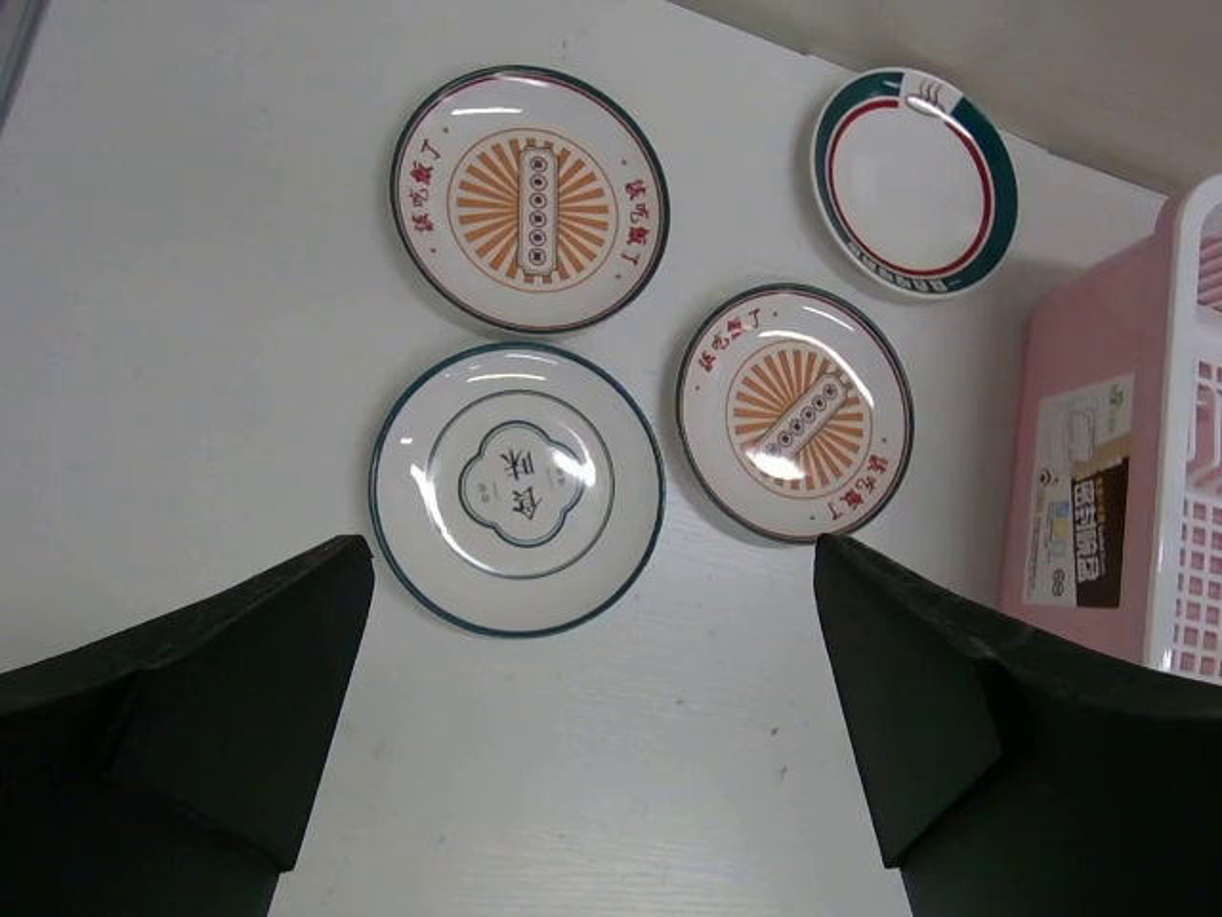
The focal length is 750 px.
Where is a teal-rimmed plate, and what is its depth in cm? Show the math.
Location: (913, 180)
Edge pixels: (841, 90), (987, 274)
Size in pixels = √((987 - 841)² + (274 - 90)²) = 235 px
Real size ≈ 17.5 cm
Depth = focal length · real size / size in pixels = 750 · 17.5 / 235 = 55.9 cm
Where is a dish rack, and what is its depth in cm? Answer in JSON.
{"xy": [1114, 535], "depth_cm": 45.1}
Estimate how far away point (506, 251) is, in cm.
48.1
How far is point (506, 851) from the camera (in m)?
0.445
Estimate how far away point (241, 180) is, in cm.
44.5
